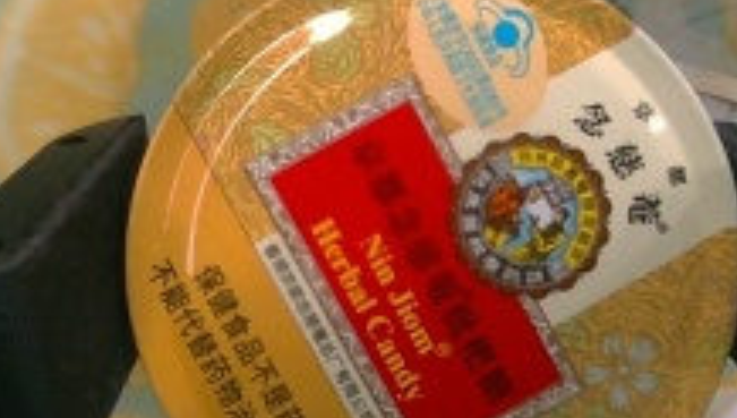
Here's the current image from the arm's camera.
The spot at pixel (x=317, y=263) or the spot at pixel (x=144, y=59): which one is nearer the camera? Use a full sentence.
Answer:
Of the spot at pixel (x=317, y=263) and the spot at pixel (x=144, y=59), the shallower in depth is the spot at pixel (x=317, y=263).
Distance of the spot at pixel (x=219, y=412) from the lens? Use a full sentence.
Answer:
The distance from the camera to the spot at pixel (x=219, y=412) is 7.4 centimeters.
The spot at pixel (x=303, y=93) closer than 10 centimeters to the lens?
Answer:
yes
How far back from the lens is the spot at pixel (x=460, y=304)? Use a full sentence.
Answer:
By my estimate, the spot at pixel (x=460, y=304) is 7.6 centimeters from the camera.
What's the depth to the spot at pixel (x=79, y=209)? Use a full sentence.
Answer:
The camera depth at the spot at pixel (x=79, y=209) is 7.6 centimeters.
How far does the spot at pixel (x=382, y=86) lie from the point of view of this shot? Use a full sentence.
Answer:
The spot at pixel (x=382, y=86) appears at a camera distance of 7.7 centimeters.
